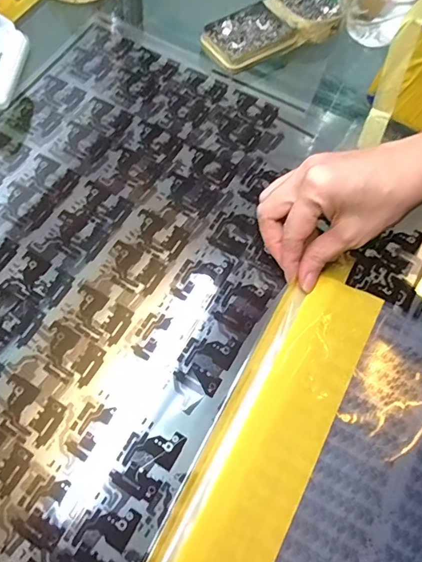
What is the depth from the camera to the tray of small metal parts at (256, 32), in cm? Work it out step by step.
Edge pixels: (207, 55), (286, 21)
Actual span parallel to the image plane ≈ 9.0 cm
Span in pixels = sqrt((286 - 207)^2 + (55 - 21)^2) = 86 px
Focal length ≈ 400 px
Distance from the camera = focal length * actual span / span in pixels = 400 * 9.0 / 86 = 41.9 cm
